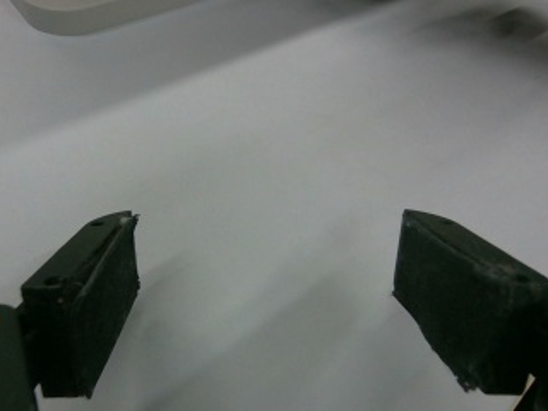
Input: Where along the depth axis is pixel (182, 107), counting from the camera?
Output: 0.15 m
Input: Is the camera more than 0.2 m away from pixel (338, 261)? (Y/N)
Output: N
Input: Camera distance of pixel (108, 165)?
Output: 0.13 m
Input: Judging from the image, how far is pixel (28, 158) from pixel (96, 158)?
Output: 0.02 m
